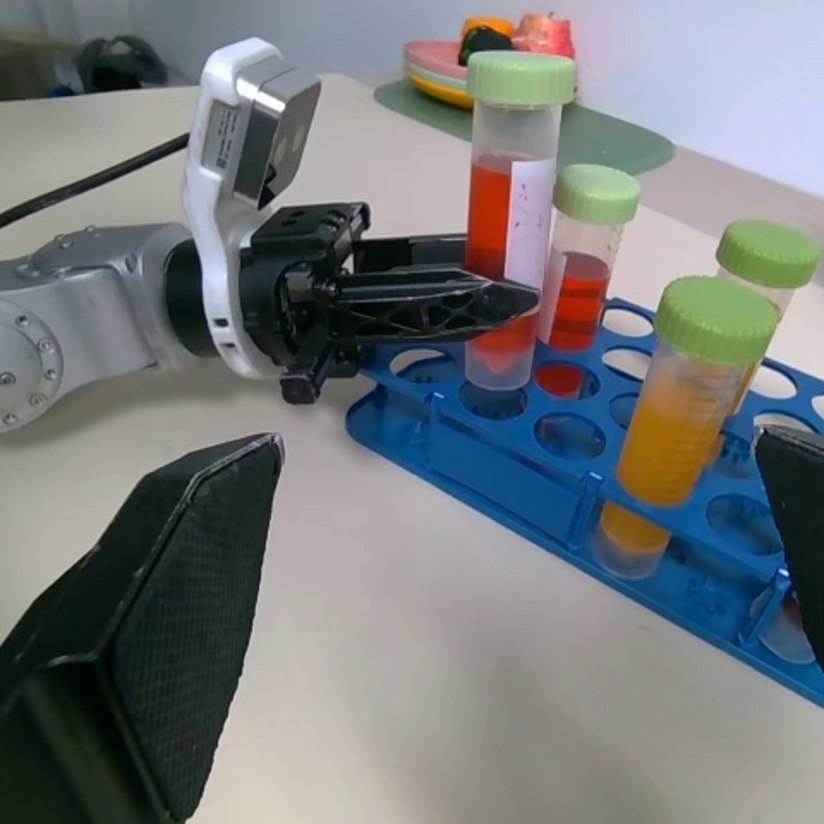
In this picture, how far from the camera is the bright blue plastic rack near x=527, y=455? 259 millimeters
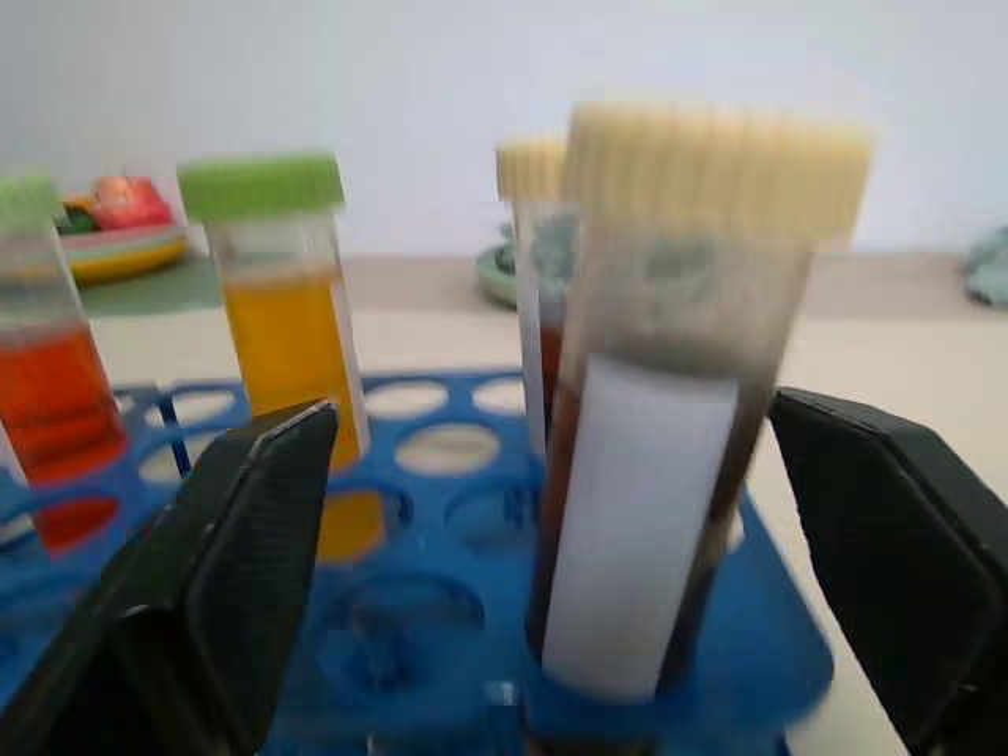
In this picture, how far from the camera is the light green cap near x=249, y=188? 131 millimeters
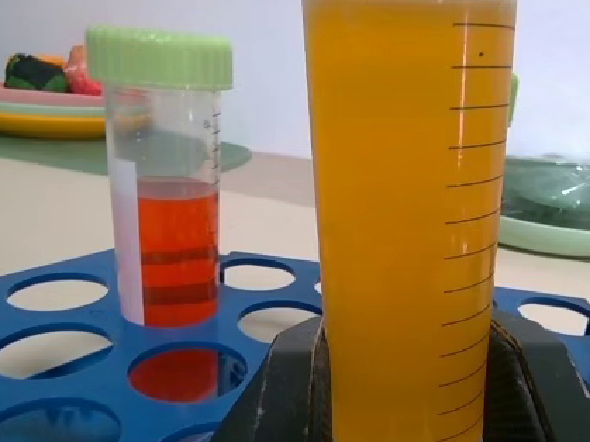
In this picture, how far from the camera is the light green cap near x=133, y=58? 139 millimeters
